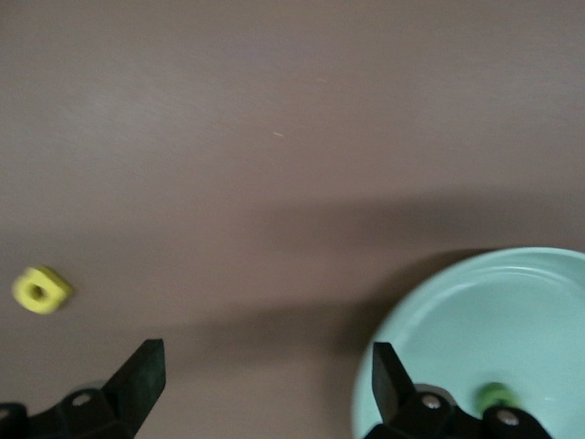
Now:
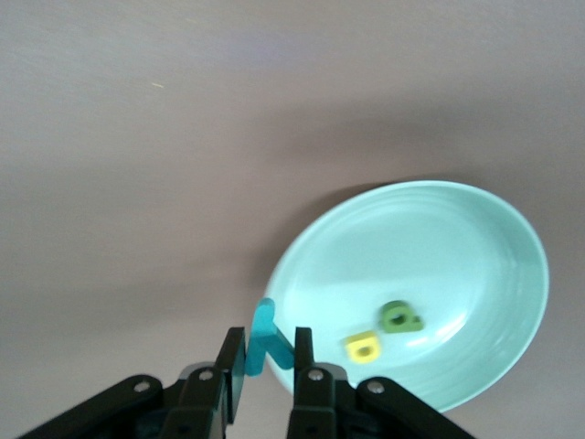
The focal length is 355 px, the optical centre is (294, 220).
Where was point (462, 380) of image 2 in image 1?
out of view
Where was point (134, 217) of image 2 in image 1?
[229, 264]
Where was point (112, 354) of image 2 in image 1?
[169, 421]
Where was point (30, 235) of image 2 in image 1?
[117, 274]
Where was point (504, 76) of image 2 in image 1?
out of view
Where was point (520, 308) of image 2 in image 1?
out of view
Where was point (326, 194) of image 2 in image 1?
[429, 256]
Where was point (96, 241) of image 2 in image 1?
[183, 287]
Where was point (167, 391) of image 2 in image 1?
on the gripper
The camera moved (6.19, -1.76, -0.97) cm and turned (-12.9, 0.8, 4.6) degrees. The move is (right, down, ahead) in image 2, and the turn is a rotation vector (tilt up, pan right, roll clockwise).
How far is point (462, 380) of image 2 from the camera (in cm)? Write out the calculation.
In image 1: out of view, so can't triangulate
Estimated depth ≈ 28.2 cm
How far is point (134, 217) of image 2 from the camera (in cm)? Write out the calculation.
In image 1: (229, 264)
Lens distortion: small
Corrected for the turn = (229, 264) rotated by (12.9, -0.8, -4.6) degrees = (225, 189)
Disparity in x = 225 - 134 = 91 px
Pixels from centre = 225 - 294 = -69 px
Depth = (focal length · move right - pixels from centre · move ahead) / disparity = (355 · 6.19 - (-69) · (-0.97)) / 91 = (2197.45 - 66.93) / 91 = 2130.52 / 91 = 23.4 cm
